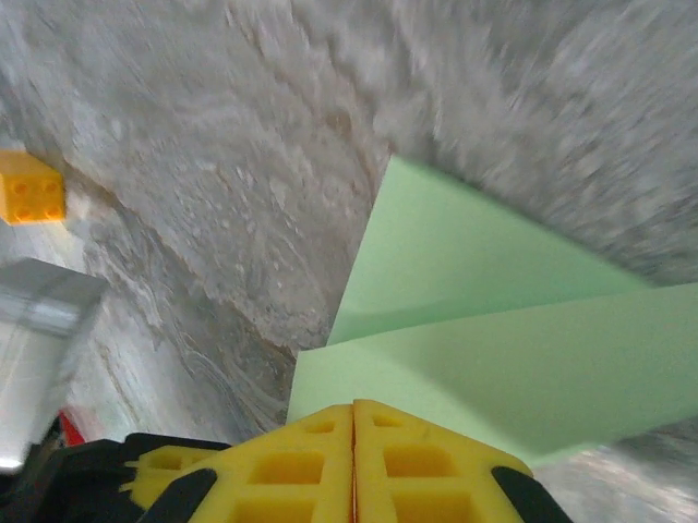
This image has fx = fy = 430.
pixel [494, 270] range from camera: 10 centimeters
pixel [259, 67] farther than pixel [561, 359] by: 5 centimeters
Distance (pixel [628, 69], pixel [433, 337]): 7 centimeters
lens-to-pixel [433, 337] distance: 11 centimeters
pixel [642, 450] depth value: 9 centimeters
pixel [628, 69] camera range: 8 centimeters
measured distance pixel [494, 270] to pixel [375, 292]: 4 centimeters
camera range to pixel [375, 292]: 12 centimeters
